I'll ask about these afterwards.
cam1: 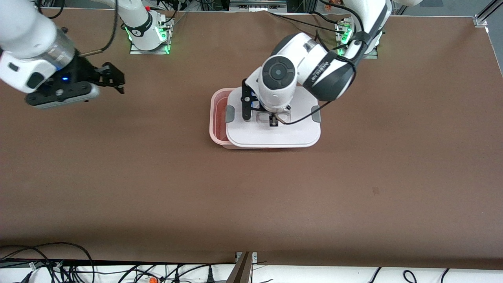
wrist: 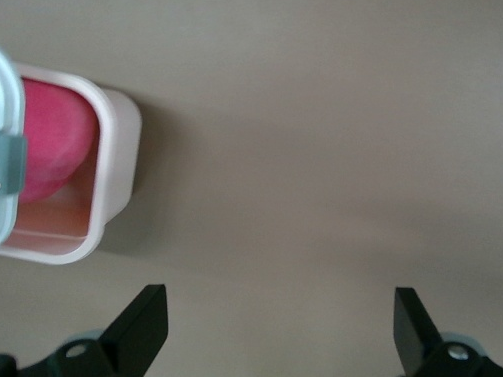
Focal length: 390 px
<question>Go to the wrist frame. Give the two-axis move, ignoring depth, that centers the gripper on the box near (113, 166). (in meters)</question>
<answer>0.234 left, 0.010 up</answer>
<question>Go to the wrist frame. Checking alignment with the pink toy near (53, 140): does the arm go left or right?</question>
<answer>left</answer>
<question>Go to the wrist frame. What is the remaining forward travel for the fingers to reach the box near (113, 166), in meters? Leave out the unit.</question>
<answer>0.326</answer>
